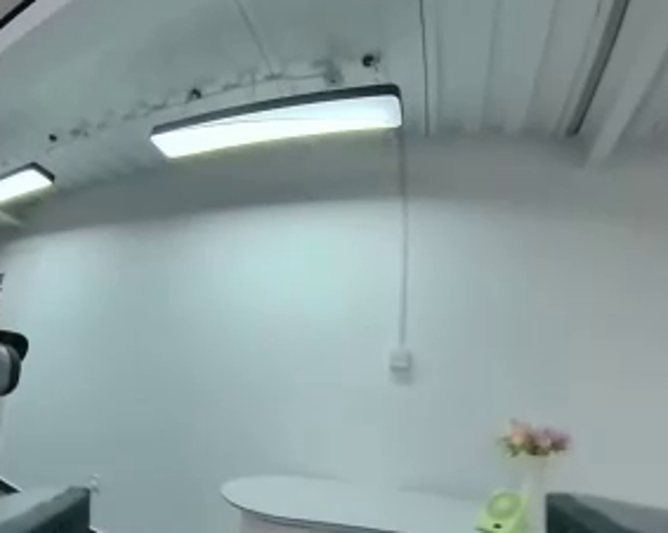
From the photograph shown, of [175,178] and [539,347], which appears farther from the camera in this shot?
[175,178]

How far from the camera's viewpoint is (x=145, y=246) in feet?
7.277

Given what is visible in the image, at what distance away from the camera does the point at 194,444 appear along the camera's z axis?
5.384ft

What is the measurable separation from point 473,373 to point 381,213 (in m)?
0.932

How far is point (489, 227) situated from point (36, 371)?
317.7 cm

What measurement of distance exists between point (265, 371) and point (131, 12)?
1.688 meters

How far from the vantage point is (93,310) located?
214.1 centimetres

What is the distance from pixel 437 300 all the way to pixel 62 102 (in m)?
2.386

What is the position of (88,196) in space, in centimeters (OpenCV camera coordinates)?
(-201.9, -63.4, 259.3)

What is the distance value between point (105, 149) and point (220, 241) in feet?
3.765

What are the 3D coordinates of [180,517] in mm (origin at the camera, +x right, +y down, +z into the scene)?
(-810, 1320, 1500)

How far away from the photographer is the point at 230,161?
229.9 centimetres

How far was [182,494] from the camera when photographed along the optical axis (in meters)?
1.549

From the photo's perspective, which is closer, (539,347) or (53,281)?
(539,347)

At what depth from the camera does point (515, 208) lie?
1.744 meters

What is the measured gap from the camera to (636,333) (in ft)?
4.549

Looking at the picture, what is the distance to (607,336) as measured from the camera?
4.651 ft

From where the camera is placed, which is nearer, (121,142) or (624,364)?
(624,364)

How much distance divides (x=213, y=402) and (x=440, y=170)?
1.739m

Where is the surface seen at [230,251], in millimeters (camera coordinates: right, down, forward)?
(-603, -97, 2029)

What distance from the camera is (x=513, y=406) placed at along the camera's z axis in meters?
1.403
